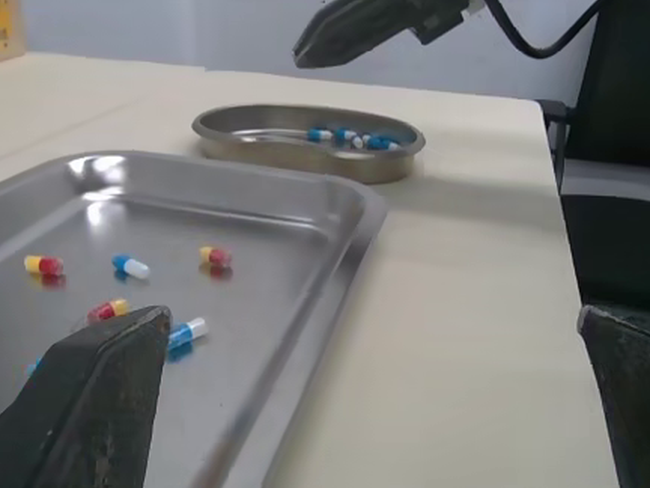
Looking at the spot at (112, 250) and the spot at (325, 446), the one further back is the spot at (112, 250).
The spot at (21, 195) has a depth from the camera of 330 millimetres.
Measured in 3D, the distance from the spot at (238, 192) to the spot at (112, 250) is 84 millimetres.
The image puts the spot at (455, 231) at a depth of 359 millimetres.
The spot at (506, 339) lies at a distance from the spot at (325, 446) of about 105 millimetres.
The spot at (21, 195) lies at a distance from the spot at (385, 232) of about 207 millimetres.
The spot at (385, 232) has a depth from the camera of 353 millimetres.
